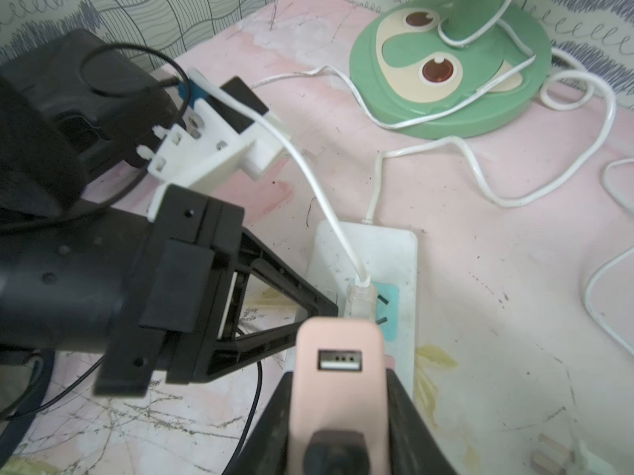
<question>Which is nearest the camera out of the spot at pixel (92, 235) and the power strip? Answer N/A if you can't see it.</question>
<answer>the spot at pixel (92, 235)</answer>
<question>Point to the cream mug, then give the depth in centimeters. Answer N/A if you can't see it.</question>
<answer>N/A</answer>
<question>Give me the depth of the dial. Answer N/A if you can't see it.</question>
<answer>N/A</answer>
